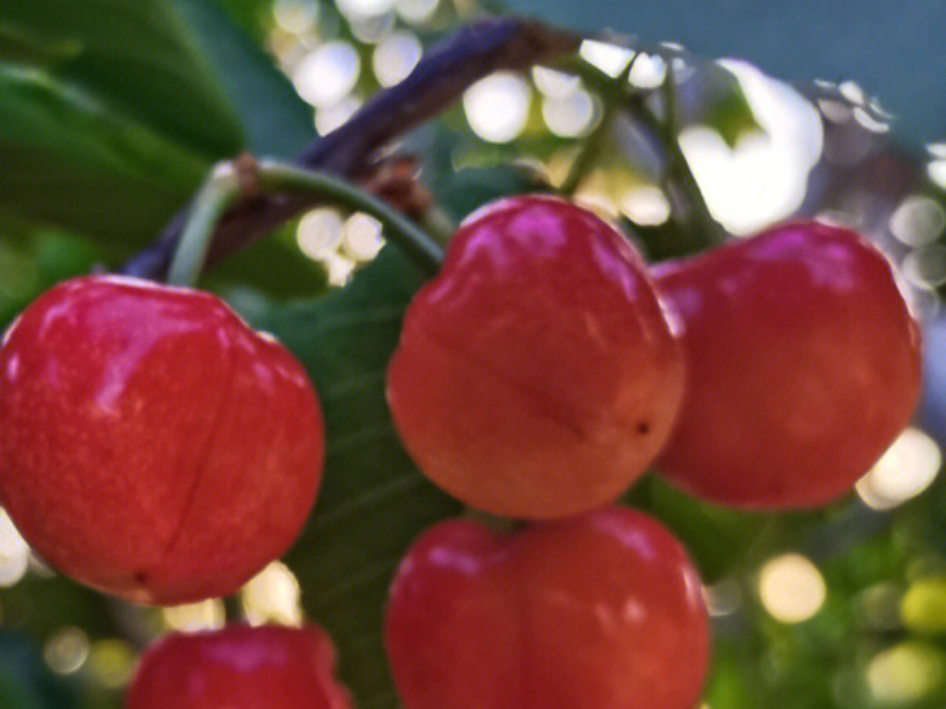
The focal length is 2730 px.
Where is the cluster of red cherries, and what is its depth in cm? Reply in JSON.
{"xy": [503, 437], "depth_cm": 17.9}
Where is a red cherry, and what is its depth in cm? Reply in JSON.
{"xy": [150, 440], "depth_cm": 17.5}
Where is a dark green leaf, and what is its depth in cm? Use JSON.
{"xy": [358, 586], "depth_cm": 21.4}
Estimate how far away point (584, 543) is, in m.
0.194
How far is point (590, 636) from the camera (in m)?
0.190
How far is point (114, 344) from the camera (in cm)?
17.7
